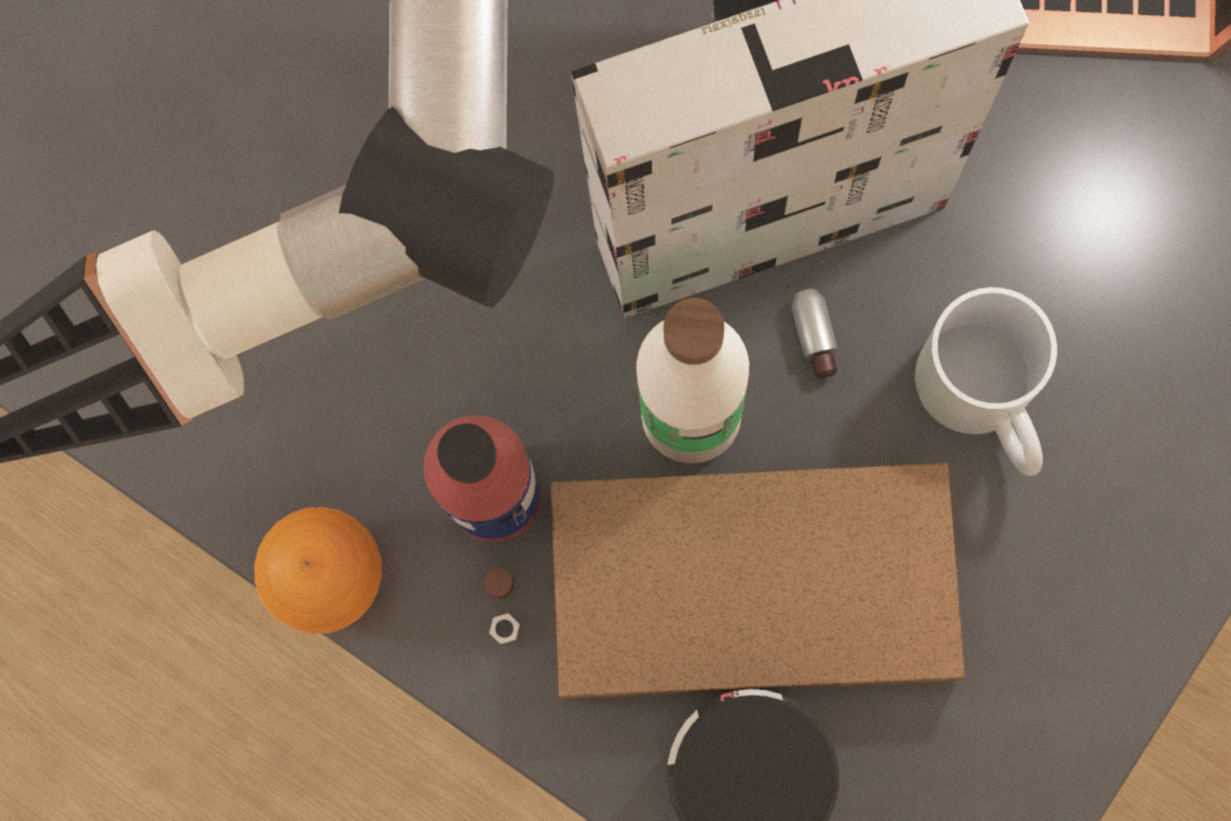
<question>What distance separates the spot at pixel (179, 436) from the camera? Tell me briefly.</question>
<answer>120 cm, roughly.</answer>
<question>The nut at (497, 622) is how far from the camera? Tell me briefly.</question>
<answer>Approximately 117 cm.</answer>
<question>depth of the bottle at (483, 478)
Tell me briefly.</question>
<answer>Roughly 104 cm.</answer>
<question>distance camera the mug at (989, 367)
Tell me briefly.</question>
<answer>Around 119 cm.</answer>
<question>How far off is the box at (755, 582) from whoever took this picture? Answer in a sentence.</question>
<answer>That's 114 cm.</answer>
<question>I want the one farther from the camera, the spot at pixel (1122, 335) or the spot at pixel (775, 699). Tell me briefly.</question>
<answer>Probably the spot at pixel (1122, 335).</answer>
